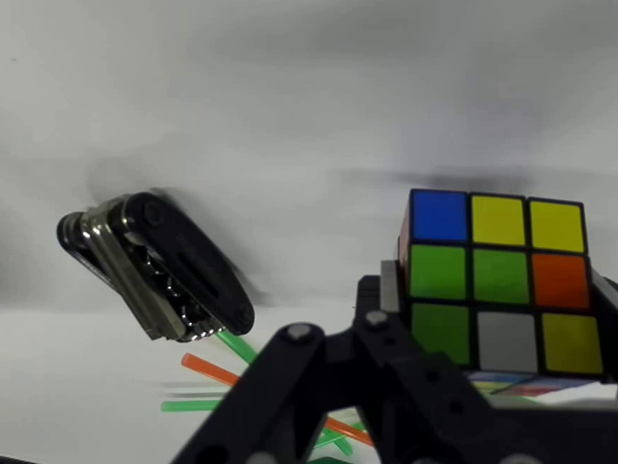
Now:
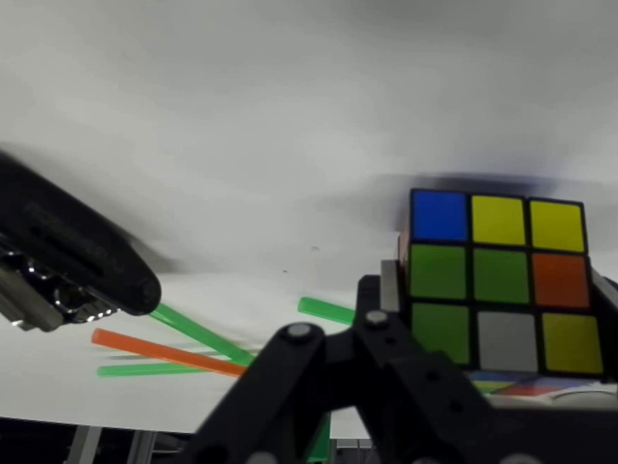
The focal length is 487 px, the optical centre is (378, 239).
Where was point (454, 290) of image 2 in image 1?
moved
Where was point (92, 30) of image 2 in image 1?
[265, 110]
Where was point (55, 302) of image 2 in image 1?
[182, 315]
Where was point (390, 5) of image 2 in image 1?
[472, 98]
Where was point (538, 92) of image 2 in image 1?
[572, 160]
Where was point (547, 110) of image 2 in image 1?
[579, 173]
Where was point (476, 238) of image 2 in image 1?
moved
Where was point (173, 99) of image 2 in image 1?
[305, 159]
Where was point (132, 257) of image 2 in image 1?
[237, 285]
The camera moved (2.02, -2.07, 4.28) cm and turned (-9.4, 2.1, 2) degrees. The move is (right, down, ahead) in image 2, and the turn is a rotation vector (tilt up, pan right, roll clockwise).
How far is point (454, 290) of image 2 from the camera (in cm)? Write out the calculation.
In image 1: it moved, so can't triangulate
Depth ≈ 14.4 cm
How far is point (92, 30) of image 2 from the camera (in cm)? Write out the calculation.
In image 1: (265, 110)
Lens distortion: small
With the camera's turn undone = (265, 110) rotated by (9.4, -2.1, -2) degrees = (232, 23)
Shift in x = 232 - 92 = 140 px
Pixels from centre = 232 - 378 = -146 px
Depth = (focal length · move right - pixels from centre · move ahead) / shift = (487 · 2.02 - (-146) · 4.28) / 140 = (983.74 - (-624.88)) / 140 = 1608.62 / 140 = 11.5 cm
